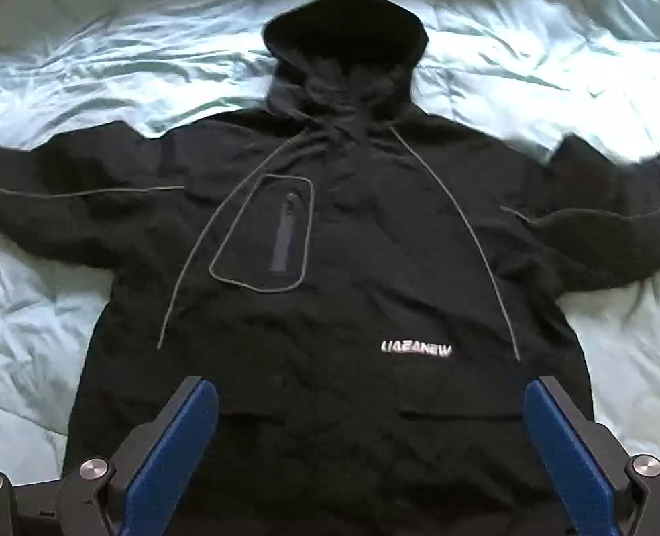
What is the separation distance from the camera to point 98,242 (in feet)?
1.368

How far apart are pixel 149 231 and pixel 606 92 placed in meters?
0.766

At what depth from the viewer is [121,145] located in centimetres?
47.9

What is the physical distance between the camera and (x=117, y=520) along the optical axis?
0.207ft

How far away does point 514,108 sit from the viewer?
56.5 centimetres

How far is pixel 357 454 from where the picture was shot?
323 millimetres

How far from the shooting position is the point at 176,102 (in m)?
0.549

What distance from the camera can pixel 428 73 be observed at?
607mm

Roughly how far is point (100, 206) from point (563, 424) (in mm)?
504

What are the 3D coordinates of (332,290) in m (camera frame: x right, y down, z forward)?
(0.002, 0.023, 0.411)

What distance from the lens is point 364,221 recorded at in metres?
0.456

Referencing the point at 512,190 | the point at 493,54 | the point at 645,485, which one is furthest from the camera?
the point at 493,54

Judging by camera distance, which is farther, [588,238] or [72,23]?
[72,23]

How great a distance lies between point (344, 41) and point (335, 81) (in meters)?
0.081

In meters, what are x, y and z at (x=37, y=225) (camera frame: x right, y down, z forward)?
(-0.373, -0.051, 0.422)

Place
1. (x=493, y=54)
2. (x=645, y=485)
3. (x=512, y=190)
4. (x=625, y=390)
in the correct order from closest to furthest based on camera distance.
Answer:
(x=645, y=485) → (x=625, y=390) → (x=512, y=190) → (x=493, y=54)

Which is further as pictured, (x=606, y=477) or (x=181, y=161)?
(x=181, y=161)

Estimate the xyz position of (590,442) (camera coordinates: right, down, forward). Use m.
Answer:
(0.057, 0.040, 0.072)

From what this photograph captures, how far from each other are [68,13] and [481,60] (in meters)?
0.922

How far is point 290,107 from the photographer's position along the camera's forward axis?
52.2 cm

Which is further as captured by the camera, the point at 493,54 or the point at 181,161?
the point at 493,54

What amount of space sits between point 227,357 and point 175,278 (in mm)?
102

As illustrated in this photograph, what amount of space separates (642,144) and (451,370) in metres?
0.504
